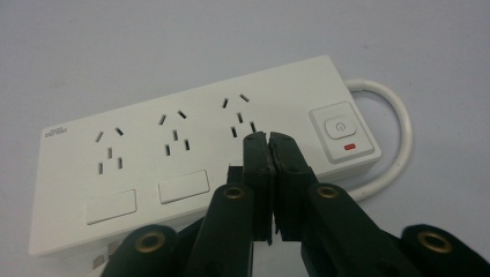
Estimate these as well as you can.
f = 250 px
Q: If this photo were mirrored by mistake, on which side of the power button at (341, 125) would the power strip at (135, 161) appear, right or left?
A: right
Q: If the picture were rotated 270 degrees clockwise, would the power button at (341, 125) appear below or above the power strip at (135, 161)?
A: above
